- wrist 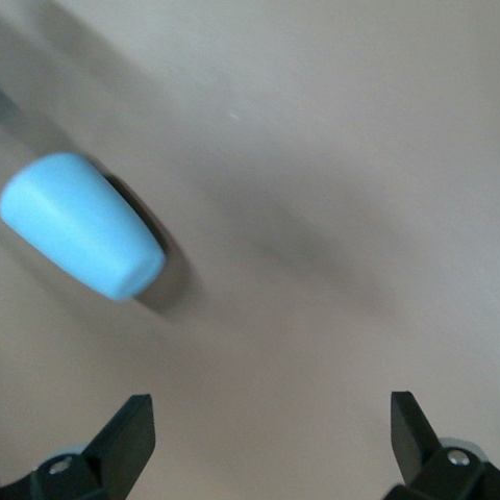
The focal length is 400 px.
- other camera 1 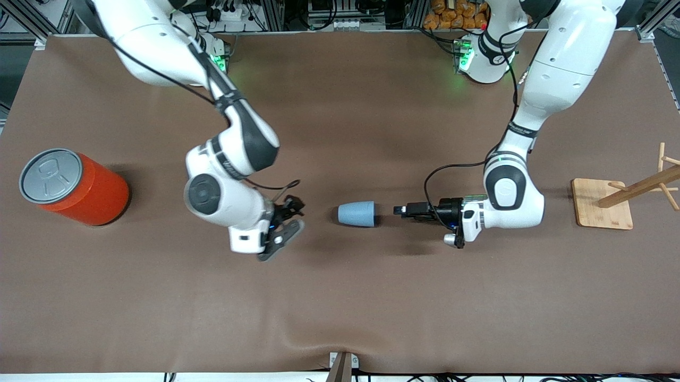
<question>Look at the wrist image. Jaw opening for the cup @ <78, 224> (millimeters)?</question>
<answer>About 68 millimeters</answer>
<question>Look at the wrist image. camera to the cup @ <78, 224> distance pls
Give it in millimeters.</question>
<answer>About 283 millimeters</answer>
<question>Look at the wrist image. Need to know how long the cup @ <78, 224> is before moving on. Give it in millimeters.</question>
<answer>About 121 millimeters</answer>
